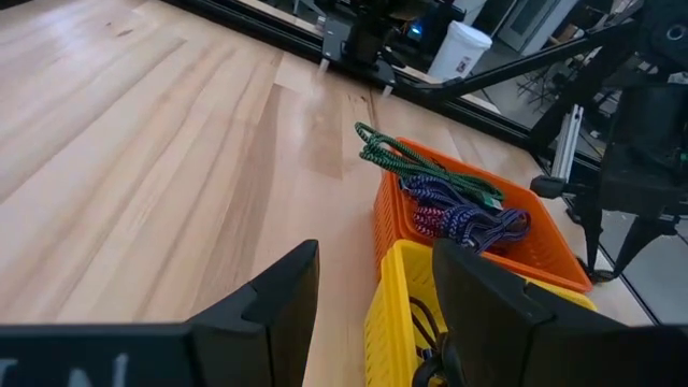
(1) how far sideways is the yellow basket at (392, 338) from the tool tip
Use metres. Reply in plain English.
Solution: Compared with the fingertips, the yellow basket at (392, 338) sits off to the side by 0.013 m to the right.
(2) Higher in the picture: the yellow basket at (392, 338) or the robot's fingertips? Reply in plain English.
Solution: The robot's fingertips are higher in the picture.
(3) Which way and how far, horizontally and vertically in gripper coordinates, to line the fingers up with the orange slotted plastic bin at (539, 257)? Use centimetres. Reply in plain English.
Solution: The alignment correction needed for the orange slotted plastic bin at (539, 257) in gripper coordinates is 15.0 cm to the right and 9.1 cm down.
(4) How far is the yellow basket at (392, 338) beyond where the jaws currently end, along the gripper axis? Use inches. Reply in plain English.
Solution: Ignoring sideways offset, the yellow basket at (392, 338) is ahead of the fingertips along the gripper's pointing direction by 1.6 in.
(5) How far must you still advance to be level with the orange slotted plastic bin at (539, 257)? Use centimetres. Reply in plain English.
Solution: The forward offset of the orange slotted plastic bin at (539, 257) from the gripper's fingertips along the tool axis is 15.9 cm.
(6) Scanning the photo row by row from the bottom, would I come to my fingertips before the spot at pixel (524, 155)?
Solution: Yes.
